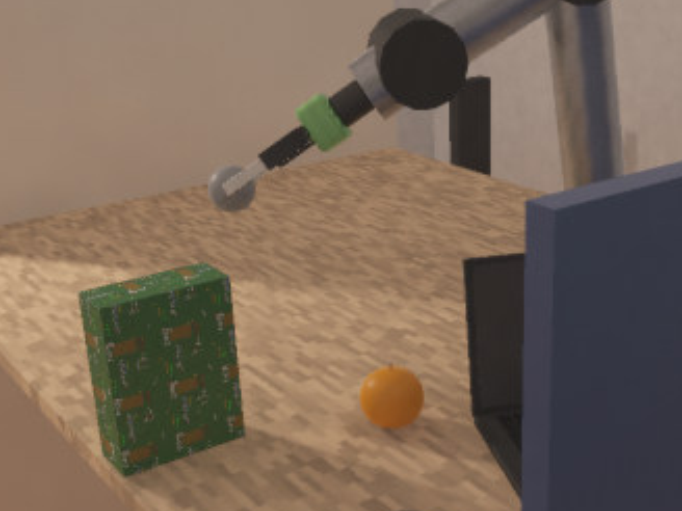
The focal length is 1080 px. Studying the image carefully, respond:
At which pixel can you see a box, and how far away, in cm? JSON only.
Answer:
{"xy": [163, 366], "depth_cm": 120.8}

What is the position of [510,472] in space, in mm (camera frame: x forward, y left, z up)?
(1157, -185, -237)

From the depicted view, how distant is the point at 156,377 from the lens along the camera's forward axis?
3.958 feet

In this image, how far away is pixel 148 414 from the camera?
3.979 feet

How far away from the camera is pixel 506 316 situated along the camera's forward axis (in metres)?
1.272

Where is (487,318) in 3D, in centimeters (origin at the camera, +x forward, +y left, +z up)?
(126.9, -17.4, -7.5)

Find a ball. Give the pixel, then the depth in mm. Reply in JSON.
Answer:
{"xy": [233, 198], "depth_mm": 1275}

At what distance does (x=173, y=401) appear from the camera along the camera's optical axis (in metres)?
1.226

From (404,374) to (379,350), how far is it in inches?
9.41

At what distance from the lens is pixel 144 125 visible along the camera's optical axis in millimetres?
2281

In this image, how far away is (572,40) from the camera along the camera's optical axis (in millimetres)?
1252

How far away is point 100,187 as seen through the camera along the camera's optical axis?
2.263m

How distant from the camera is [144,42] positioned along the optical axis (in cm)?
223.6
